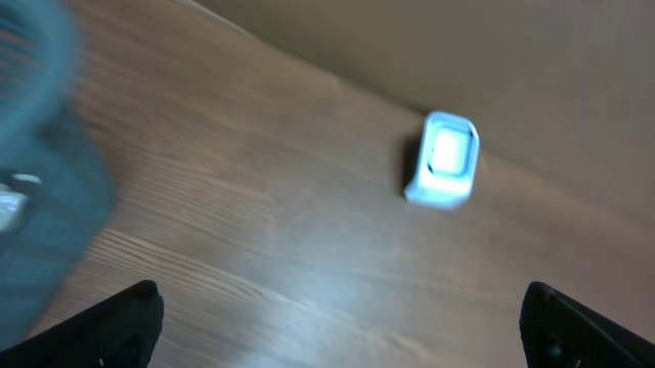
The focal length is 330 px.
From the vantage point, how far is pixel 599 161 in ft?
1.875

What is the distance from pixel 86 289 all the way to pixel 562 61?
0.669 metres

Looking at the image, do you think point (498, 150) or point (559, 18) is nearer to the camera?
point (559, 18)

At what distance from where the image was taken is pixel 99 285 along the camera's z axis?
1.297 feet

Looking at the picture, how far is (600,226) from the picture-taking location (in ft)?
2.090

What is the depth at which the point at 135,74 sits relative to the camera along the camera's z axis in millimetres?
498

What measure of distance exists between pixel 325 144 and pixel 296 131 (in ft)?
0.172

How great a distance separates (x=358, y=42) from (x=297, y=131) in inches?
6.80

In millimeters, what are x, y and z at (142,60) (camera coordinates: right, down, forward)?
(-287, -192, 508)

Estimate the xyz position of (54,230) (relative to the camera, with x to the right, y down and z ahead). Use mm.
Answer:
(-311, 52, 373)

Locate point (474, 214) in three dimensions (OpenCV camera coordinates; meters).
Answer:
(0.250, 0.050, 0.571)

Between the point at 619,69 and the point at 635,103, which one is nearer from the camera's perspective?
the point at 619,69

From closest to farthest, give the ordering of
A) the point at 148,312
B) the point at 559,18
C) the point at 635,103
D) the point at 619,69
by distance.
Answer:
the point at 148,312
the point at 559,18
the point at 619,69
the point at 635,103

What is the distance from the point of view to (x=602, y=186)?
0.624 meters

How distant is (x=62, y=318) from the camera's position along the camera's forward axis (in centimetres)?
37.6

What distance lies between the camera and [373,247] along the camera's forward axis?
503 mm

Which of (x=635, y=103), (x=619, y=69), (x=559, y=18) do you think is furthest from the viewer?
(x=635, y=103)

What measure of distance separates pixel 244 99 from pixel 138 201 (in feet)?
0.716

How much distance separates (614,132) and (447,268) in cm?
33.3

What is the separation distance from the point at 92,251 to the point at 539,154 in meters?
0.721

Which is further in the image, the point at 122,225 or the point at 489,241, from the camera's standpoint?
the point at 489,241

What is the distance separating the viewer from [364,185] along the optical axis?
21.07 inches

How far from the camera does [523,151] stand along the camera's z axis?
614mm
